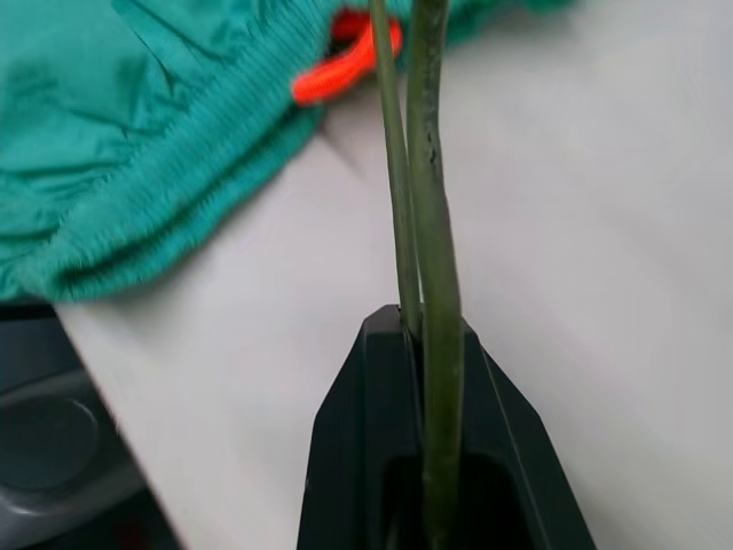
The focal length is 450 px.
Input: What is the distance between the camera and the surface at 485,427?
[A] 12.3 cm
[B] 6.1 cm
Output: B
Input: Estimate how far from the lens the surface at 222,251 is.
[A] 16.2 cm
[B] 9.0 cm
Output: A
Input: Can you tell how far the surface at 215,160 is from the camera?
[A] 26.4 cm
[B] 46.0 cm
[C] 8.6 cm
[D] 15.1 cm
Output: D
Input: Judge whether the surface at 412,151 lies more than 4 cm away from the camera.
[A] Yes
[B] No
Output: A
